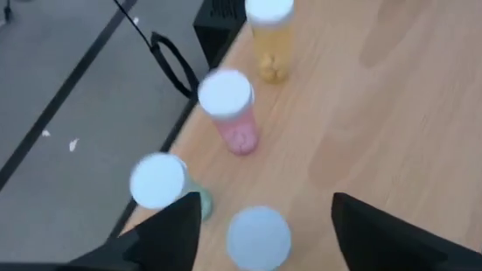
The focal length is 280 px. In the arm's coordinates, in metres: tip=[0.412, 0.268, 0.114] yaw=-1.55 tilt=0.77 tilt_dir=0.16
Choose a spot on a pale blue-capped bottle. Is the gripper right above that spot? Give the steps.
Pale blue-capped bottle: pixel (257, 238)
Going straight down, the gripper lands at: (267, 212)
Offset right in the picture ≈ -0.003 m
Offset up in the picture ≈ -0.010 m
Picture right, in the arm's axes = (cos(yaw), sin(yaw)) = (cos(-1.55), sin(-1.55)) = (0.021, -1.000)
Picture up, in the arm's axes = (-sin(yaw), cos(yaw)) = (1.000, 0.021)
Move = offset right * picture right + offset up * picture up = -0.003 * (0.021, -1.000) + (-0.010) * (1.000, 0.021) = (-0.010, 0.003) m
New position = tip + move = (0.412, 0.268) + (-0.010, 0.003) = (0.402, 0.271) m
Distance to move = sqrt((-0.010)^2 + 0.003^2) = 0.010 m
Lined up (within 0.02 m)? 0.010 < 0.02, so yes
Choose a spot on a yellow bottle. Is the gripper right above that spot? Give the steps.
Yellow bottle: pixel (270, 39)
Going straight down, the gripper lands at: (267, 212)
Offset right in the picture ≈ 0.006 m
Offset up in the picture ≈ 0.103 m
Picture right, in the arm's axes = (cos(yaw), sin(yaw)) = (cos(-1.55), sin(-1.55)) = (0.021, -1.000)
Picture up, in the arm's axes = (-sin(yaw), cos(yaw)) = (1.000, 0.021)
Move = offset right * picture right + offset up * picture up = 0.006 * (0.021, -1.000) + 0.103 * (1.000, 0.021) = (0.103, -0.004) m
New position = tip + move = (0.412, 0.268) + (0.103, -0.004) = (0.515, 0.264) m
Distance to move = sqrt(0.103^2 + (-0.004)^2) = 0.103 m
Lined up (within 0.02 m)? 0.103 >= 0.02, so no
